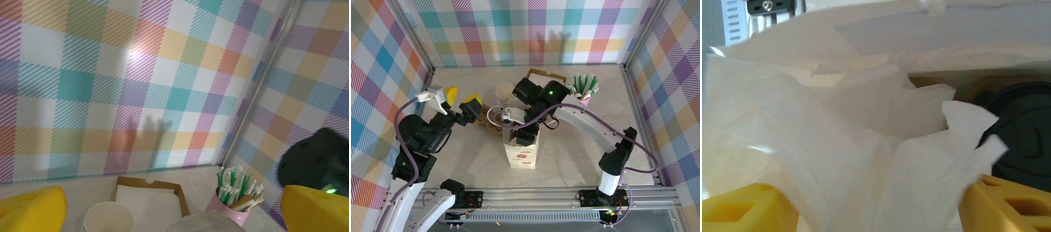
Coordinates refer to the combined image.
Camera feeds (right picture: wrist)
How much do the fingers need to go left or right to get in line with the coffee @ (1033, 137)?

Right 11.2 cm.

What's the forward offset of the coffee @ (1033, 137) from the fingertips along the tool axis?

7.5 cm.

